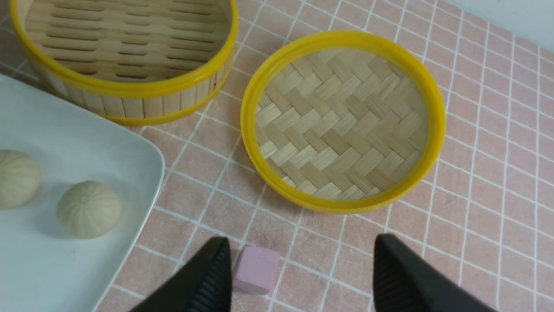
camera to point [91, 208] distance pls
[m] 0.337 meters.
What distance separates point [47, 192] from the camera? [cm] Around 37.0 centimeters.
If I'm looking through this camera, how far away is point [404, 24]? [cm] About 60.7 centimeters from the camera.
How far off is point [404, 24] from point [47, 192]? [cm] roughly 52.8 centimeters
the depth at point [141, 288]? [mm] Depth: 359 millimeters.
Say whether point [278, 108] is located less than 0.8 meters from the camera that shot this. yes
